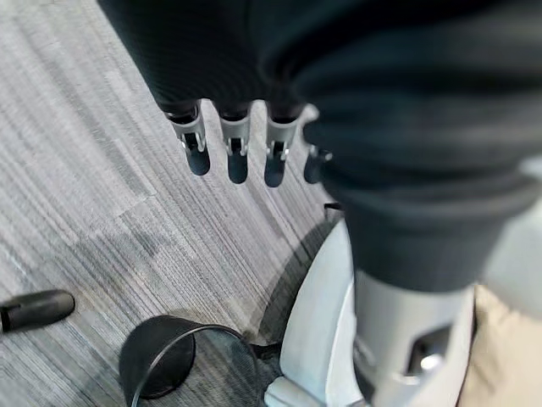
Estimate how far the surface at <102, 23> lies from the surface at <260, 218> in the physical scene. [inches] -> 22.5 inches
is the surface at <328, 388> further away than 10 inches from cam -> Yes
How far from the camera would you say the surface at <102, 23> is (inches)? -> 22.5 inches
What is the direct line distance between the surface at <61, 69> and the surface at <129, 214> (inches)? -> 12.4 inches
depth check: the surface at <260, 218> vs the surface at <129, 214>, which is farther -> The surface at <260, 218>
